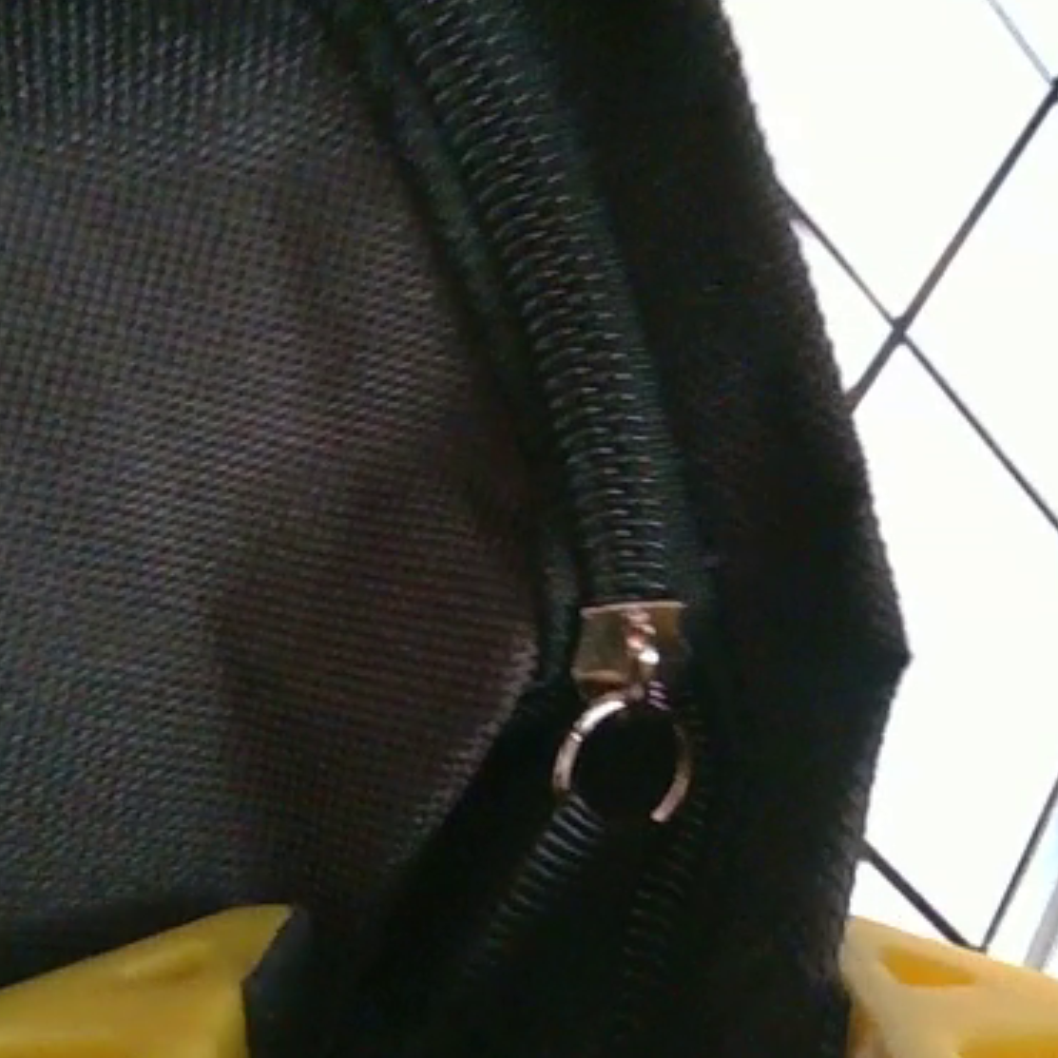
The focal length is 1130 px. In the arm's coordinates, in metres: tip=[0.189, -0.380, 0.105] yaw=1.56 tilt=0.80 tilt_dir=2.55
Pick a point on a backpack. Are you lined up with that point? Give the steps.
Backpack: pixel (240, 434)
Where the gripper would land if it went straight down: (518, 958)
Gap right in the image ≈ -0.024 m
Gap up in the image ≈ 0.045 m
Image right, in the arm's axes = (cos(yaw), sin(yaw)) = (cos(1.56), sin(1.56)) = (0.011, 1.000)
Image up, in the arm's axes = (-sin(yaw), cos(yaw)) = (-1.000, 0.011)
Move = gap right * image right + gap up * image up = -0.024 * (0.011, 1.000) + 0.045 * (-1.000, 0.011) = (-0.045, -0.024) m
Target = tip + move = (0.189, -0.380) + (-0.045, -0.024) = (0.144, -0.404) m
Length of the move = sqrt((-0.045)^2 + (-0.024)^2) = 0.051 m
Lined up (within 0.02 m)? 0.051 >= 0.02, so no
